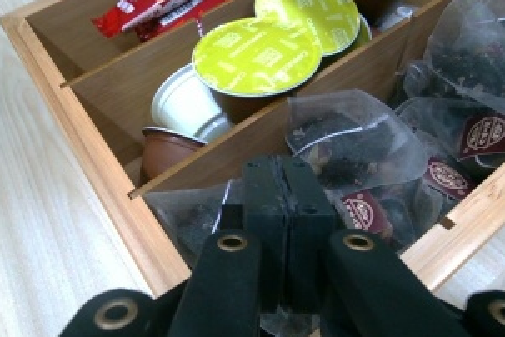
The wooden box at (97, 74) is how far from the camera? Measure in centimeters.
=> It's roughly 16.1 cm from the lens.
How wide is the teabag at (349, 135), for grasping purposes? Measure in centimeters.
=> My estimate is 4.5 cm.
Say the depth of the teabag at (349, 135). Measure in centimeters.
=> About 13.9 cm from the camera.
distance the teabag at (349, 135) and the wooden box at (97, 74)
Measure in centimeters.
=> About 11.2 cm.
